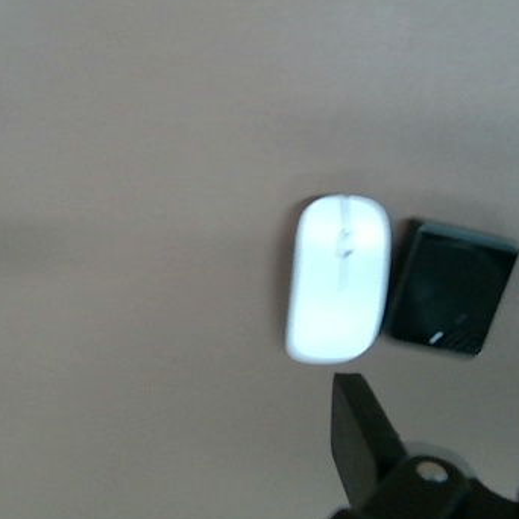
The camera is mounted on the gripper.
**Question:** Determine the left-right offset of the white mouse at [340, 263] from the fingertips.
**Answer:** It comes to 99 millimetres right.

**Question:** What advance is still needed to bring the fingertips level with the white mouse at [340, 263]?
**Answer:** 196 millimetres or so.

